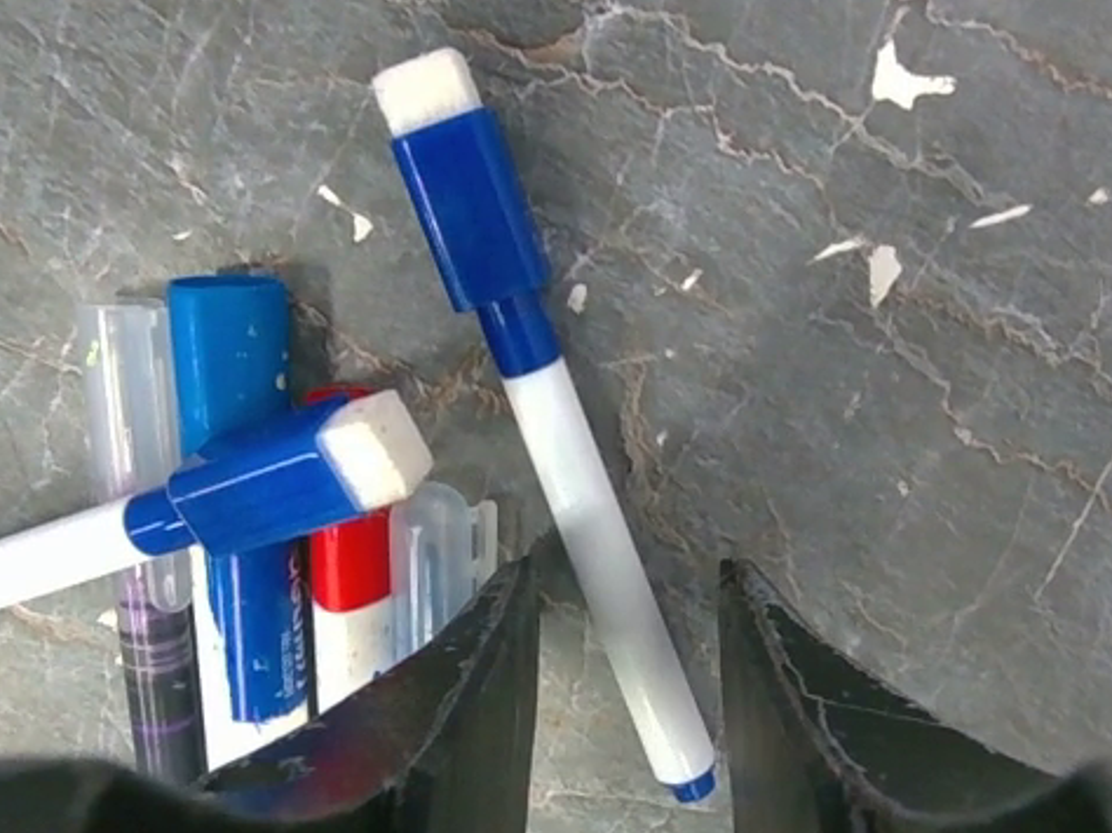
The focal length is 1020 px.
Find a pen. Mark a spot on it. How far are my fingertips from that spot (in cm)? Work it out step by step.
Where the fingertips would meet: pixel (629, 580), depth: about 15.0 cm
Pen: pixel (449, 144), depth: about 12.4 cm
Ahead = object depth - fingertip depth = 12.4 - 15.0 = -2.6 cm
Right of the fingertips: about -2.2 cm
Down from the fingertips: about -5.6 cm
Straight-line distance = sqrt(ahead^2 + right^2 + down^2) = sqrt((-2.6)^2 + (-2.2)^2 + (-5.6)^2) = 6.6 cm
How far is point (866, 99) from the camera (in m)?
0.134
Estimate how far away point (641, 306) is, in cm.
14.2
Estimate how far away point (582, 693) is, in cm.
15.9
